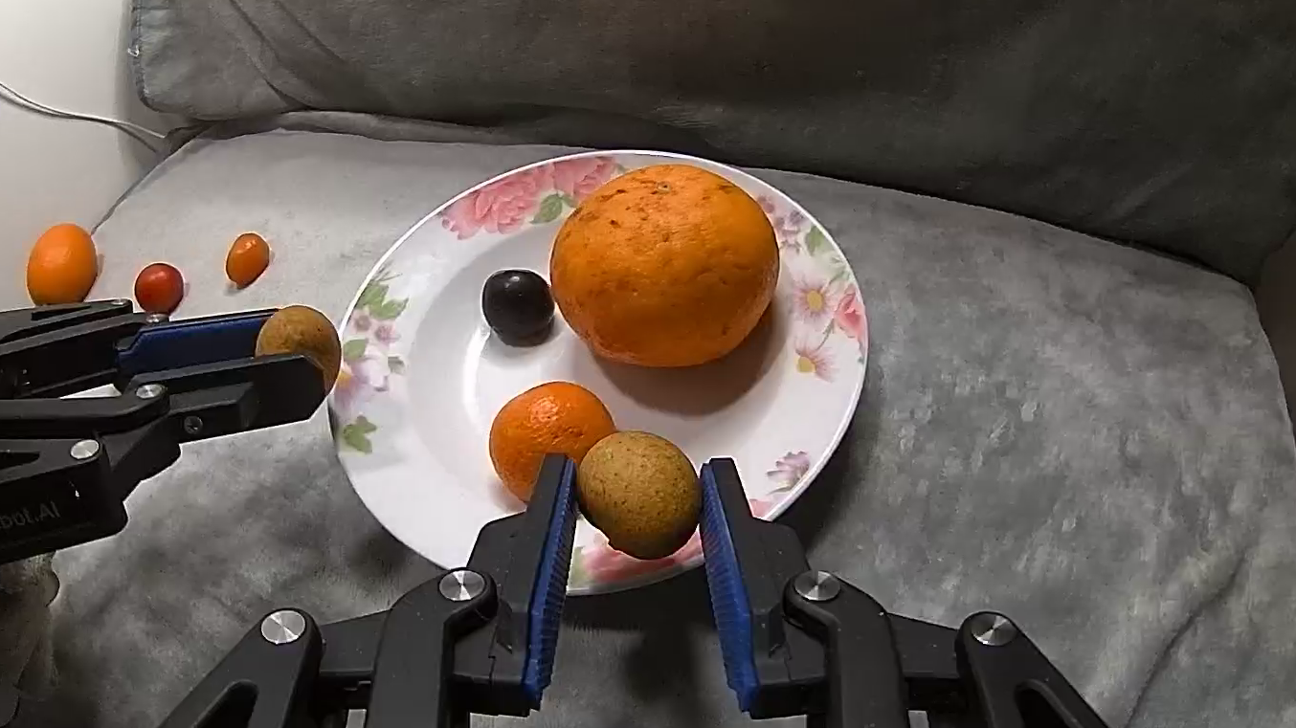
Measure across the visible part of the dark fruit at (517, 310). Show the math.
Actual size ≈ 2.8 cm
Edges: (517, 270), (517, 344)
Size in pixels = 344 - 270 = 74 px
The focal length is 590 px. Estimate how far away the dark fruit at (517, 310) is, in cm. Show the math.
Distance = focal length * actual size / size in pixels = 590 * 2.8 / 74 = 22.3 cm
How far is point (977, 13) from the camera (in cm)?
18.1
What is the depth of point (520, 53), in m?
0.268
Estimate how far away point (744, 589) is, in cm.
8.0
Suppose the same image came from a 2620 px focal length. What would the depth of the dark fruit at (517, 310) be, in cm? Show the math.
Distance = focal length * actual size / size in pixels = 2620 * 2.8 / 74 = 99.1 cm
